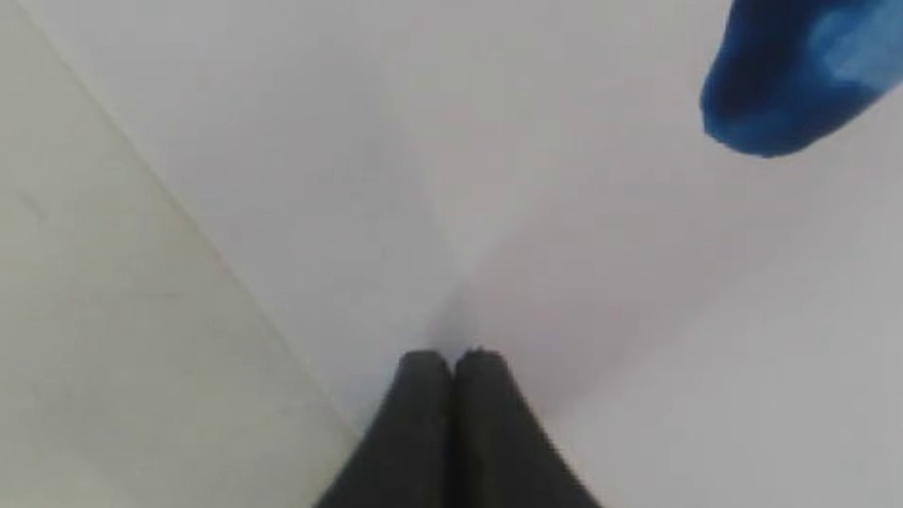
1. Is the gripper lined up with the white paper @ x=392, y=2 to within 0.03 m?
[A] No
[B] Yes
[A]
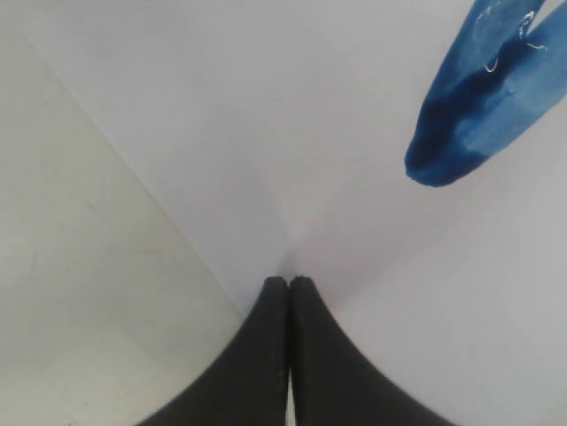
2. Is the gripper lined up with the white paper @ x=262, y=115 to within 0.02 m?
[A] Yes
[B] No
[B]
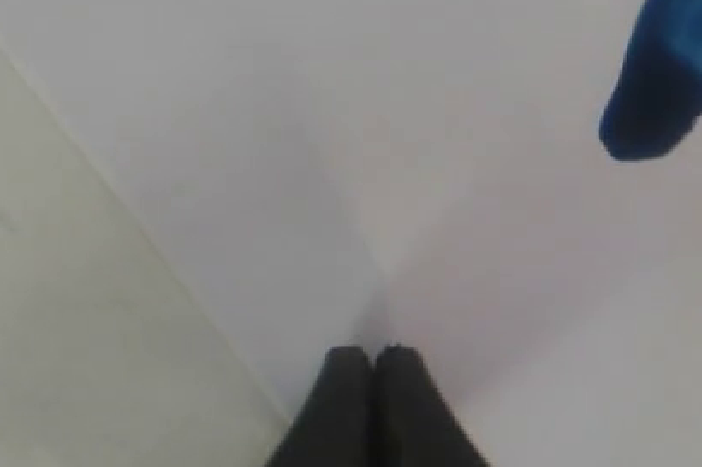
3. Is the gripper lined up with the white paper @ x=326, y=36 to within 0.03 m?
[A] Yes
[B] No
[B]
